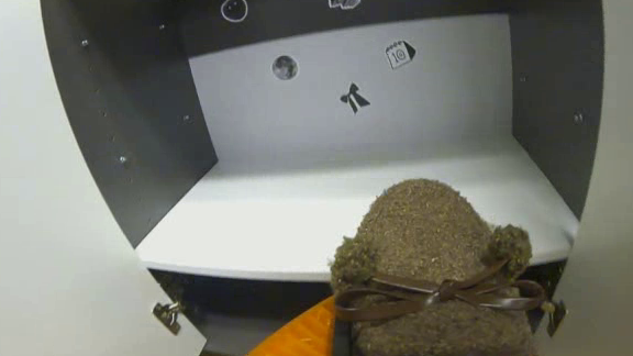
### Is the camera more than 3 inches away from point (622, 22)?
yes

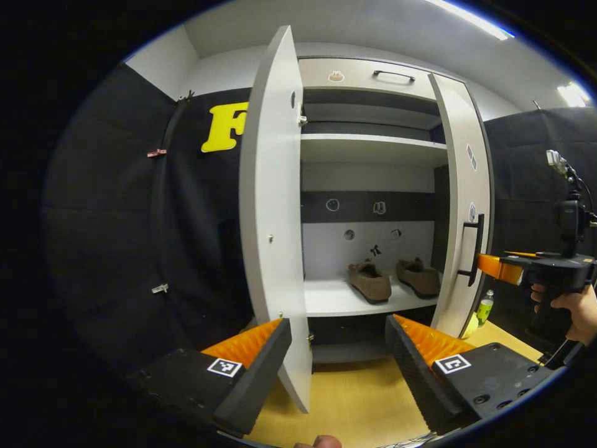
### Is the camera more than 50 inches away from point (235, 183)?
no

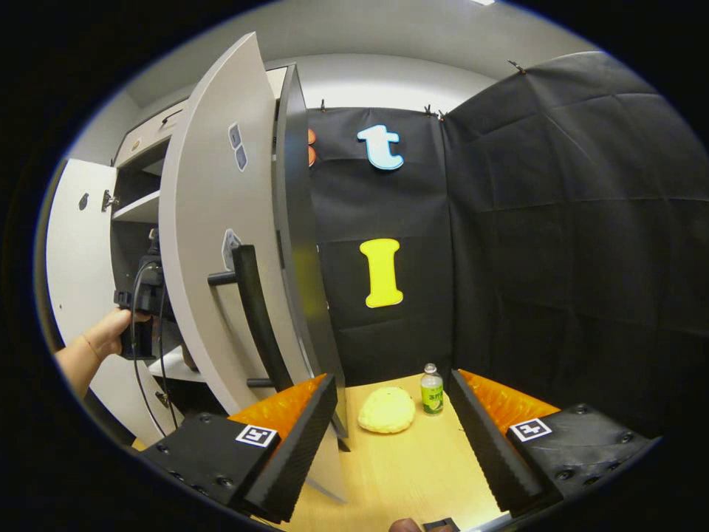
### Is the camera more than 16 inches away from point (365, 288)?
yes

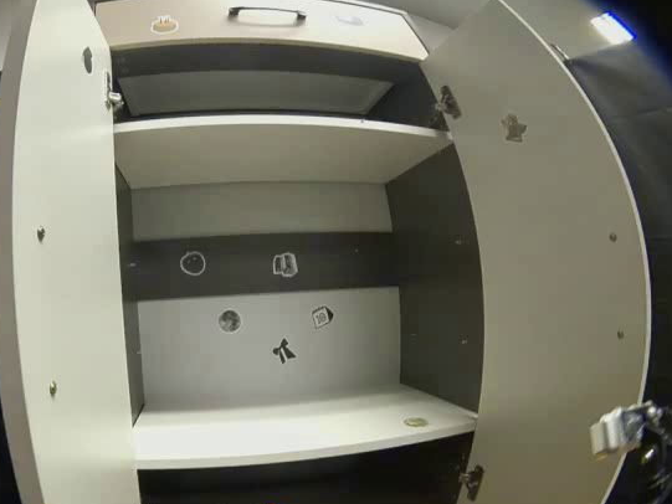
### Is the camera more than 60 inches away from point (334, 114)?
no

